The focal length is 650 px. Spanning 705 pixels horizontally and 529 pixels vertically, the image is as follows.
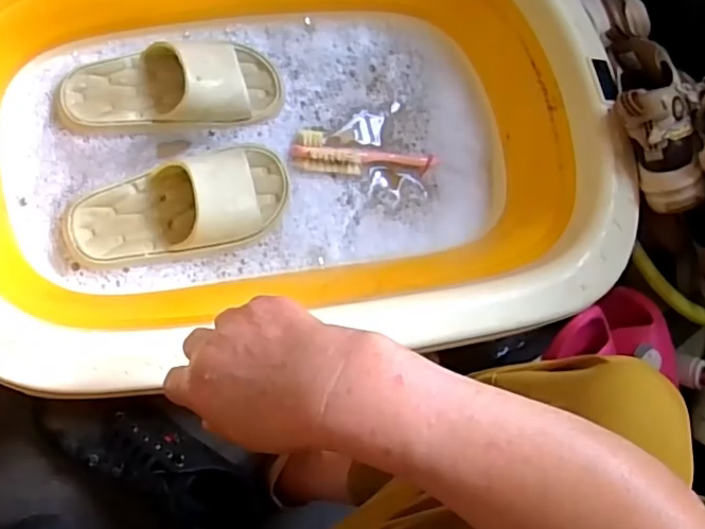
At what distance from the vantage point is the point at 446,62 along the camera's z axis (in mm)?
839

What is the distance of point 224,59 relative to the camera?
0.691 m

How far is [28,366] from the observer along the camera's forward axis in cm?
45.6

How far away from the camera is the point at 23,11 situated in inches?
22.50

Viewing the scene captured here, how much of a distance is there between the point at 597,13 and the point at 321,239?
1.522 ft

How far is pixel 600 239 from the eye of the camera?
0.664 meters

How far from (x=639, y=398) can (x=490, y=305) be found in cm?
24.3

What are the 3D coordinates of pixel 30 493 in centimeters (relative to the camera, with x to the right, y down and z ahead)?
(-34.2, 24.8, 61.0)

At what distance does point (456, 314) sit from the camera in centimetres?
57.4

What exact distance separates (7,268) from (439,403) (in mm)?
509

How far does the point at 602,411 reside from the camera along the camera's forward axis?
0.348 m

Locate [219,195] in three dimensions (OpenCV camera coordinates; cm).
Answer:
(-13.1, -6.9, 64.3)

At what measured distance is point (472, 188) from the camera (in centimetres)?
81.9

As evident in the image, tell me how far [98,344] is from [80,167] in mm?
264

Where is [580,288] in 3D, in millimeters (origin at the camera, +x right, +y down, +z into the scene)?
(239, 14, 645)

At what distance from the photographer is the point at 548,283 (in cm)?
62.6
